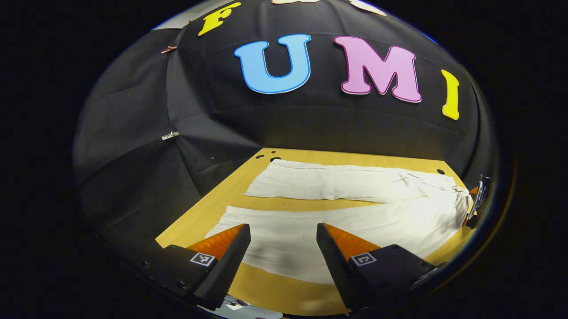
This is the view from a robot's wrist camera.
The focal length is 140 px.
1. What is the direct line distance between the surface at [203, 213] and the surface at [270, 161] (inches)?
Around 14.8 inches
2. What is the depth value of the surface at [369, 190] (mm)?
Around 370 millimetres
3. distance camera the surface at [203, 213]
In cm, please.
Around 34.5 centimetres
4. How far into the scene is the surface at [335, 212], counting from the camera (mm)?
Around 317 millimetres
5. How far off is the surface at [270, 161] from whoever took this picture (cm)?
Around 62.6 centimetres
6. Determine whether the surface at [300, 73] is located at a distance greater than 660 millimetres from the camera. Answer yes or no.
No
